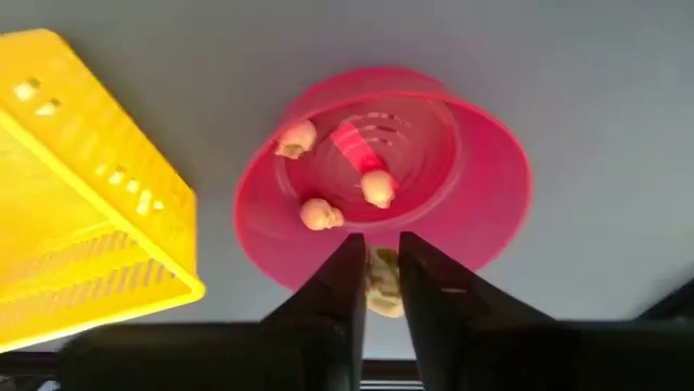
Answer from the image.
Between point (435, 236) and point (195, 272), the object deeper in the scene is point (435, 236).
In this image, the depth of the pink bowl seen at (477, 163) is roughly 16.2 cm.
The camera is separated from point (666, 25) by 14.2 cm.
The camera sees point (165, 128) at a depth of 15.6 cm.
